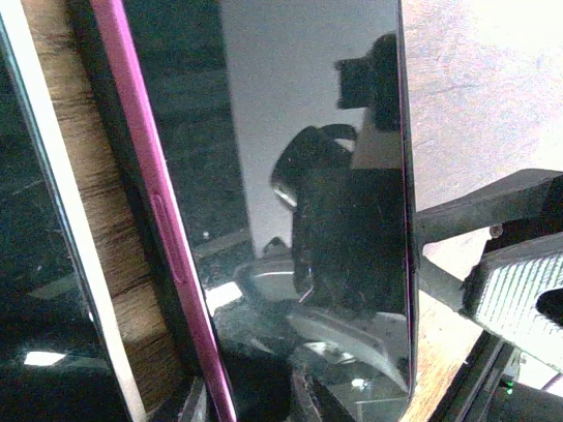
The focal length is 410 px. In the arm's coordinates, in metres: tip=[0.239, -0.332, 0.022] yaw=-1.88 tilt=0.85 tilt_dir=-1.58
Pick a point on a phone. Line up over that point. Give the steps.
Phone: at (256, 114)
Spot straight below the gripper: (234, 391)
Error right in the picture ≈ 0.011 m
Error up in the picture ≈ 0.065 m
Picture right, in the arm's axes = (cos(yaw), sin(yaw)) = (cos(-1.88), sin(-1.88)) = (-0.304, -0.953)
Picture up, in the arm's axes = (-sin(yaw), cos(yaw)) = (0.953, -0.304)
Move = error right · picture right + error up · picture up = 0.011 · (-0.304, -0.953) + 0.065 · (0.953, -0.304) = (0.059, -0.030) m
New position = tip + move = (0.239, -0.332) + (0.059, -0.030) = (0.298, -0.362) m
Length of the move = √(0.059² + (-0.030)²) = 0.066 m
Lined up before moving (within 0.02 m)? 0.066 ≥ 0.02, so no
